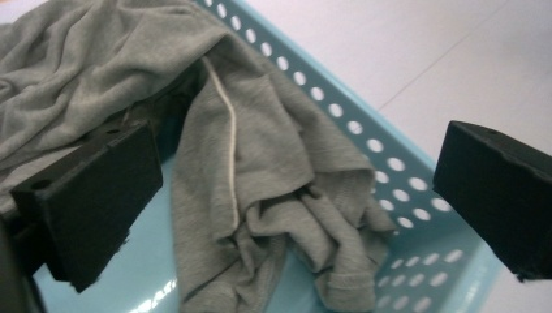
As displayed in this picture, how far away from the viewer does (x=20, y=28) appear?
16.9 centimetres

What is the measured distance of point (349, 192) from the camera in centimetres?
17.1

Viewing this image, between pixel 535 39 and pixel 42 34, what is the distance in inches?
19.74

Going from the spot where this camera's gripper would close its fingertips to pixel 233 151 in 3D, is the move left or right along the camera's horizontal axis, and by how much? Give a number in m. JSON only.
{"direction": "left", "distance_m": 0.029}

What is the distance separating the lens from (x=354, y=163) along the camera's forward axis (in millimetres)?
155

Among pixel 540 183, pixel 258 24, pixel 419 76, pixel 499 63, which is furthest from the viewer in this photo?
pixel 499 63

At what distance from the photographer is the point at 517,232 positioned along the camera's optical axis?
6.4cm

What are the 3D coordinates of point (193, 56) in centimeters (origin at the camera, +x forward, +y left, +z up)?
(15.3, 4.5, 5.4)

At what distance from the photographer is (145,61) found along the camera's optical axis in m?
0.148

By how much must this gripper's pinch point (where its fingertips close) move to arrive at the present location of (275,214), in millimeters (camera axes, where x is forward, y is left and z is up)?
(48, 5, -36)

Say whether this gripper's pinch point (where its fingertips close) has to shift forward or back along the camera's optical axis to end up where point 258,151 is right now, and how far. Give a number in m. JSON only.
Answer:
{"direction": "forward", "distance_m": 0.062}

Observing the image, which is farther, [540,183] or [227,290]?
[227,290]

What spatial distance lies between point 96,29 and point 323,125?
15.1cm

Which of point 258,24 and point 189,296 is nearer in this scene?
point 189,296

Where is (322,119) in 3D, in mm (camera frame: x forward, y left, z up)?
(164, -27, 22)

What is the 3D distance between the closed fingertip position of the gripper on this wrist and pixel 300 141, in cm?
6.2

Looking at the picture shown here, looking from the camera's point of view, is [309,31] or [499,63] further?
[499,63]

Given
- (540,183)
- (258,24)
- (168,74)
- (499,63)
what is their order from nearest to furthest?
(540,183) → (168,74) → (258,24) → (499,63)

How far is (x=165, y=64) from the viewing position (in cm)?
14.9

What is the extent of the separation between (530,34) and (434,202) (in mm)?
360

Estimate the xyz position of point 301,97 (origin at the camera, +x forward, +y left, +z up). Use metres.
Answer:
(0.170, -0.015, 0.036)

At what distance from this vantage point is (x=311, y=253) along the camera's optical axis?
0.152 metres

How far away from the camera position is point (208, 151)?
0.559 ft

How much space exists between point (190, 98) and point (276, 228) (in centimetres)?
11.5

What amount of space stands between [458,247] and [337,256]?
0.058m

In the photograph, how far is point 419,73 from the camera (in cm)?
28.8

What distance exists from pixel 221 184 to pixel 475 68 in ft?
1.023
